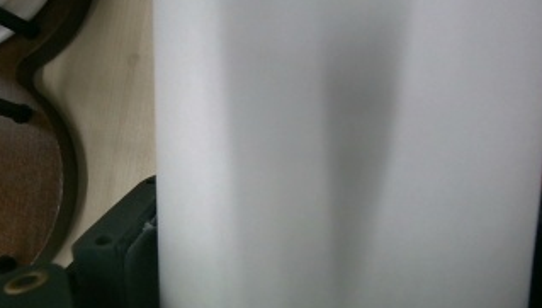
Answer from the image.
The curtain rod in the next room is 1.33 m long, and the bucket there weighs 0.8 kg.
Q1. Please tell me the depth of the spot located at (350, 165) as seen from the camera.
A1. approx. 4.9 centimeters

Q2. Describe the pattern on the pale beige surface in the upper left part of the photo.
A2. It has a faint, light wood-grain pattern.

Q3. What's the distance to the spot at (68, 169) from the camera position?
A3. approx. 16.5 centimeters

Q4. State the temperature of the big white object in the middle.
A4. Can't tell from a photo.

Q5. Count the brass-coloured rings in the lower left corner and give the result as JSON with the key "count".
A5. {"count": 1}

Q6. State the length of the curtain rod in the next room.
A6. 1.33 m

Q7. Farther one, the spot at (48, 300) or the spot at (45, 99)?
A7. the spot at (45, 99)

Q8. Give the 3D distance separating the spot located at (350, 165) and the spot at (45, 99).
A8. approx. 16.9 centimeters

